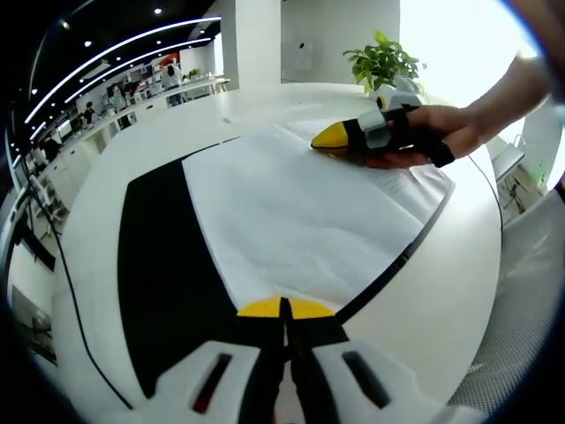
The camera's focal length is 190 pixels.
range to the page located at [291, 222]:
0.171m.
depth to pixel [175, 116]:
0.531m.
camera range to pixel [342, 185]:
0.203m.
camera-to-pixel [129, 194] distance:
0.215m.
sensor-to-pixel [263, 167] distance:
0.236m.
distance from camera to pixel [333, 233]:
0.160m.
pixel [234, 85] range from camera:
2.261m.
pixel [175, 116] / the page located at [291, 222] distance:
0.654m.
